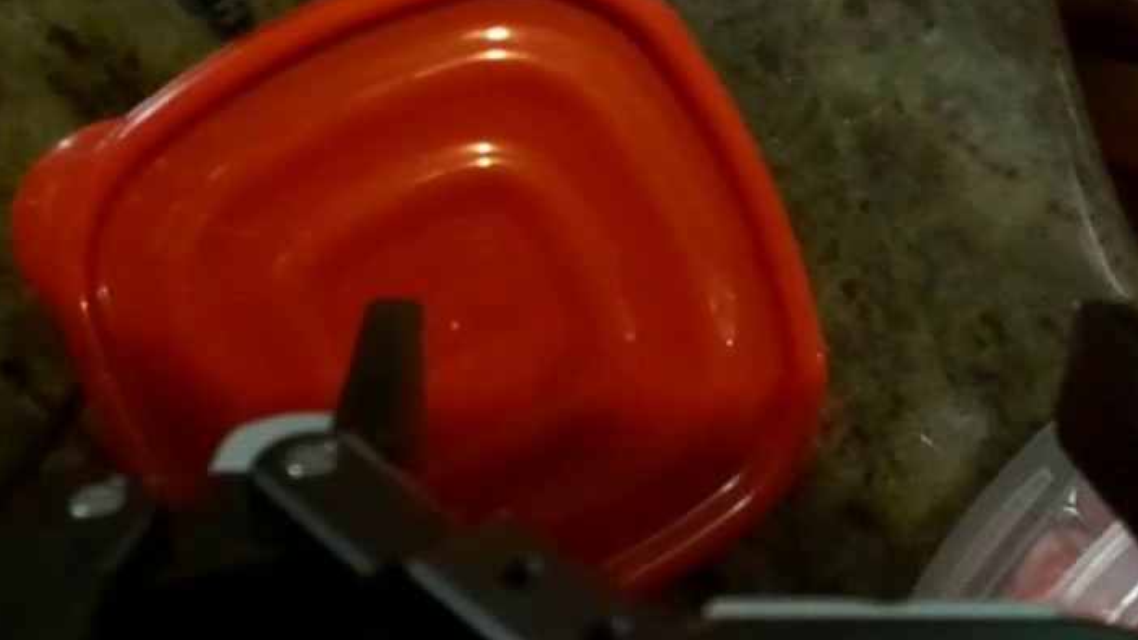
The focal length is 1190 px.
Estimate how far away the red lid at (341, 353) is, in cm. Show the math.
Actual size: about 15.9 cm
Opposite edges: (109, 453), (766, 171)
Apparent size = sqrt((766 - 109)^2 + (453 - 171)^2) = 715 px
Depth = focal length * actual size / apparent size = 1190 * 15.9 / 715 = 26.5 cm
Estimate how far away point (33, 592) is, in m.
0.095
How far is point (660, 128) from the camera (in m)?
0.263
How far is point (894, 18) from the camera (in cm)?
27.1
